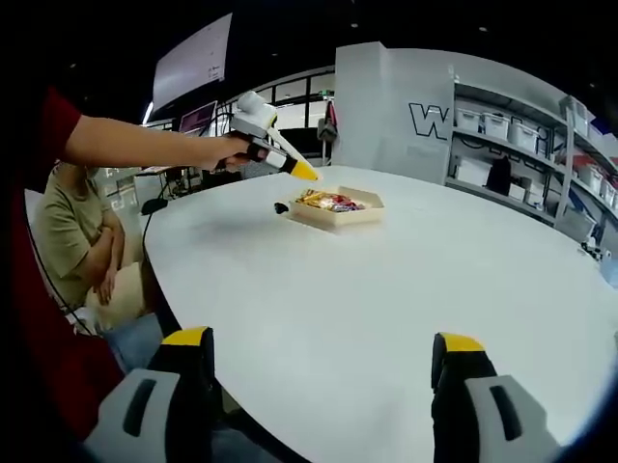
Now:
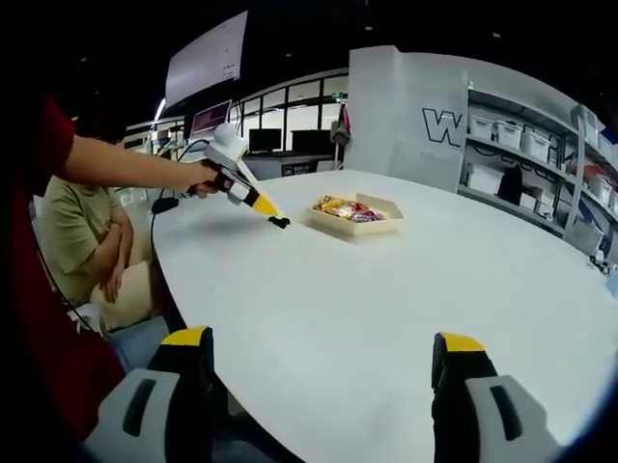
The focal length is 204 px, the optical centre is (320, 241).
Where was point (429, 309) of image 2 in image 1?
[408, 291]
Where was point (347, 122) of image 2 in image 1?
[333, 119]
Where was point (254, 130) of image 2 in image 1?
hidden
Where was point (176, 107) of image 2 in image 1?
[163, 110]
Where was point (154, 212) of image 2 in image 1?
[146, 213]
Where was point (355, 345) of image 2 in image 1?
[332, 326]
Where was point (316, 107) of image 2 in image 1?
[303, 105]
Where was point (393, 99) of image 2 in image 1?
[379, 95]
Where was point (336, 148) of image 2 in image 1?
[323, 145]
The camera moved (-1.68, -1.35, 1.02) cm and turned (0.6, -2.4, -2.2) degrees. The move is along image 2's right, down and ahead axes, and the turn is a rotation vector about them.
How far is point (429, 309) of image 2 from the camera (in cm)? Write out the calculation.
In image 1: (408, 291)
Lens distortion: too large to triangulate
Depth ≈ 20.6 cm
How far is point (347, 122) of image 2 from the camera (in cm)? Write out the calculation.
In image 1: (333, 119)
Lens distortion: too large to triangulate
Depth ≈ 242.1 cm
